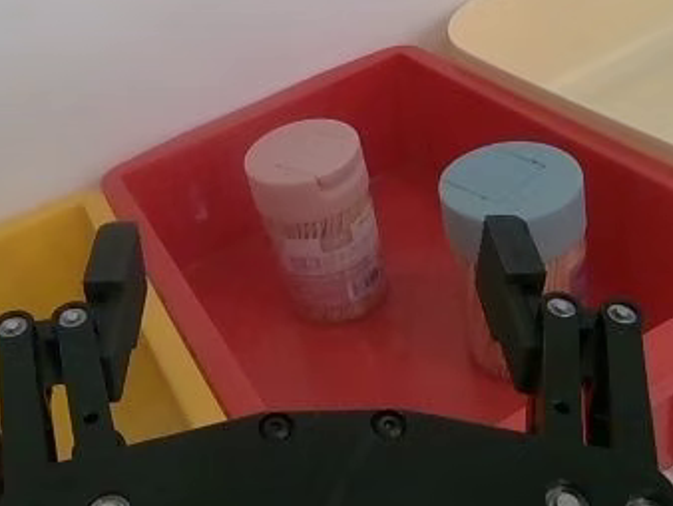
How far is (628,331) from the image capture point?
0.150 meters

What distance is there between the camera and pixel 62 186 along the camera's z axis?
36.6 cm

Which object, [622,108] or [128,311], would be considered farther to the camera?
[622,108]

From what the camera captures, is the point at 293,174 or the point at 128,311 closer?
the point at 128,311

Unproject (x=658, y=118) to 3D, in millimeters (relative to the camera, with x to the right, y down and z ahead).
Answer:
(193, -82, 478)

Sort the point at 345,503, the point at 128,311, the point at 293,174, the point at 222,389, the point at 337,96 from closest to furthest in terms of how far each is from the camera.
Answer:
the point at 345,503
the point at 128,311
the point at 222,389
the point at 293,174
the point at 337,96

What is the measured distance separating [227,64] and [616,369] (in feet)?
0.949

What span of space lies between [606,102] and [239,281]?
263 millimetres

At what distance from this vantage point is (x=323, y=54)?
1.368ft

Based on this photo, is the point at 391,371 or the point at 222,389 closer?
the point at 222,389

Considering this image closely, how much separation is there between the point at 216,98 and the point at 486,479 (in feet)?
1.028

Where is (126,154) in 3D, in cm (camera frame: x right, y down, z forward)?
(-10.4, -4.9, 37.8)

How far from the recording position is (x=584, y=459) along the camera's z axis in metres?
0.114

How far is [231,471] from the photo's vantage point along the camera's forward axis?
0.111 metres

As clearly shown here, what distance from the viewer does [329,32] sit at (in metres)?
0.414

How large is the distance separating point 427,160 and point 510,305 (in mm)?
296

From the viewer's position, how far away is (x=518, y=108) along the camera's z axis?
0.359 m

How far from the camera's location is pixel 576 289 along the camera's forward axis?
12.08 inches

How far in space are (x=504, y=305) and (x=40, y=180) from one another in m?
0.266

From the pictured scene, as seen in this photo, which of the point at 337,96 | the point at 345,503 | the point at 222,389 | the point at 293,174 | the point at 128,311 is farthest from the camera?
the point at 337,96

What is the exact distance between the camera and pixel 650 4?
518 millimetres

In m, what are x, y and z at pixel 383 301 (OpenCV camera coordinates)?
(0.022, 0.023, 0.382)

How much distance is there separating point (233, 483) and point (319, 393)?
235 mm
